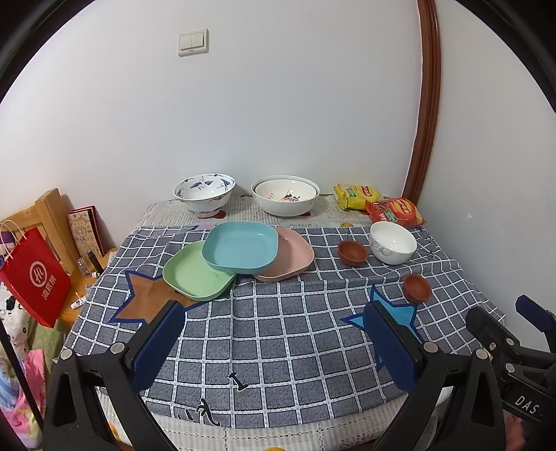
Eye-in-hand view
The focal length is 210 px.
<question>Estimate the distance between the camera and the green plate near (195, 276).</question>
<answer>The green plate near (195, 276) has a depth from the camera of 40.7 cm.</answer>
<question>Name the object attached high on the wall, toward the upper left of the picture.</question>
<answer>A small white rectangular box</answer>
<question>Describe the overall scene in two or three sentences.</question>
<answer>A table covered with a dark checked cloth stands against a white wall, with colourful plates, white bowls, small brown bowls and a couple of bright packets toward its far side. Black gripper parts reach in from the lower left and lower right. Patterned fabric and a red item can be seen at the left edge.</answer>
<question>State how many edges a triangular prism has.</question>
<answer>Nine</answer>
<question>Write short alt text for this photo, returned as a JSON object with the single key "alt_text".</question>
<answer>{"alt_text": "Plates, bowls and packets on a dark checked tablecloth, seen between black gripper fingers"}</answer>
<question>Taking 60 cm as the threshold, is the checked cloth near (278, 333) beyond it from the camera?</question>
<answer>no</answer>
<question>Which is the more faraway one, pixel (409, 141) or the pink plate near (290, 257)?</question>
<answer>In this photo, of pixel (409, 141) and the pink plate near (290, 257), the more distant one is pixel (409, 141).</answer>
